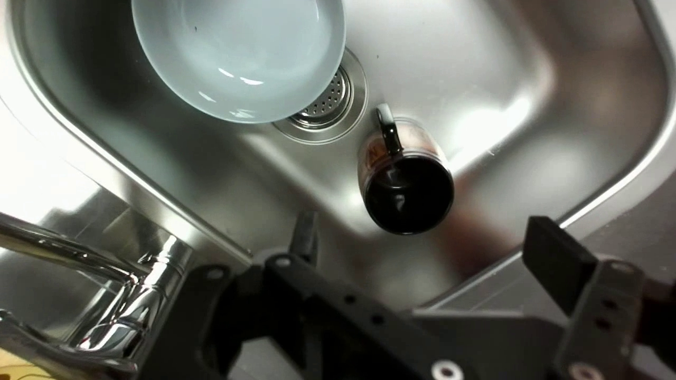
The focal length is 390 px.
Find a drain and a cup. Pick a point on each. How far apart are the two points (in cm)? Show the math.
Drain: pixel (329, 116), depth: about 43.9 cm
Cup: pixel (402, 169), depth: about 38.8 cm
Gap in the image plane: about 9.7 cm
Depth gap = 43.9 - 38.8 = 5.1 cm
Distance = sqrt(gap in the image plane^2 + depth gap^2) = sqrt(9.7^2 + 5.1^2) = 11.0 cm
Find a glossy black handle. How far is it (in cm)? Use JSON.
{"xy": [386, 119], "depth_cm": 42.3}
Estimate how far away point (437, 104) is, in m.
0.434
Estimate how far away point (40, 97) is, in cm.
27.1
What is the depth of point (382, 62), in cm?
41.3
